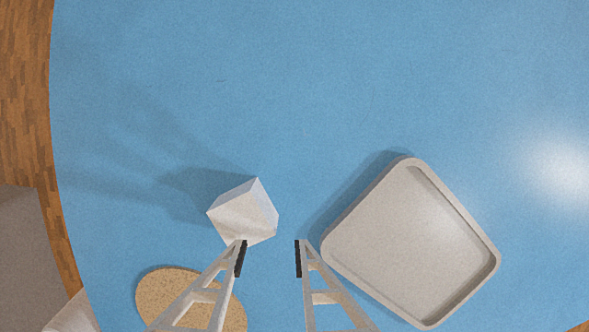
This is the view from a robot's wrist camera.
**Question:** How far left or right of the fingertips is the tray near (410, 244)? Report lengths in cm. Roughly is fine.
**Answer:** 10 right

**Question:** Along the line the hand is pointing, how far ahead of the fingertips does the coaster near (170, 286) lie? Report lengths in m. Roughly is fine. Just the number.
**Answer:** 0.03

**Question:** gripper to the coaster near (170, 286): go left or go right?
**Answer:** left

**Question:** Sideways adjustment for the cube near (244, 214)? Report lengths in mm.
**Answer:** 15 left

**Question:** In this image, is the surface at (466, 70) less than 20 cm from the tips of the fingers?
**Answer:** Yes.

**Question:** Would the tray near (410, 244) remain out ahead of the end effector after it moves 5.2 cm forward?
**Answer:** No.

